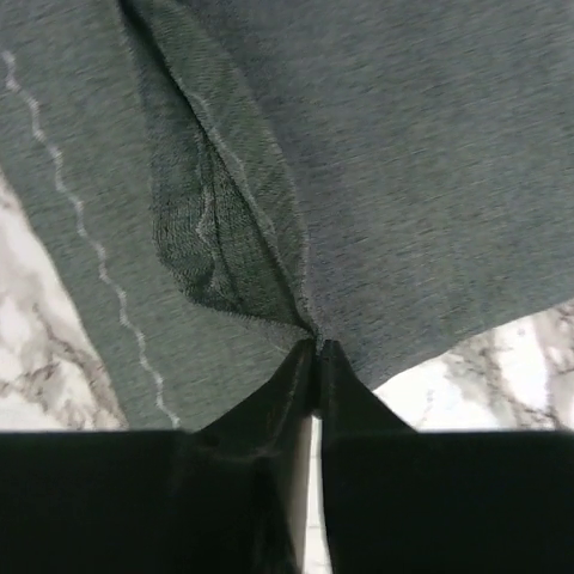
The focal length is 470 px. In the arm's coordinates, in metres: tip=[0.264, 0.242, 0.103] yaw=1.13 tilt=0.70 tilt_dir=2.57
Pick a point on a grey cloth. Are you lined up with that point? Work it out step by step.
Grey cloth: pixel (380, 176)
Going straight down, the gripper lands at: (307, 300)
Error right in the picture ≈ 0.035 m
Error up in the picture ≈ 0.059 m
Picture right, in the arm's axes = (cos(yaw), sin(yaw)) = (cos(1.13), sin(1.13)) = (0.427, 0.904)
Picture up, in the arm's axes = (-sin(yaw), cos(yaw)) = (-0.904, 0.427)
Move = error right × picture right + error up × picture up = 0.035 × (0.427, 0.904) + 0.059 × (-0.904, 0.427) = (-0.038, 0.057) m
Target = tip + move = (0.264, 0.242) + (-0.038, 0.057) = (0.226, 0.299) m
Length of the move = √((-0.038)² + 0.057²) = 0.069 m
Lined up (within 0.02 m)? 0.069 ≥ 0.02, so no
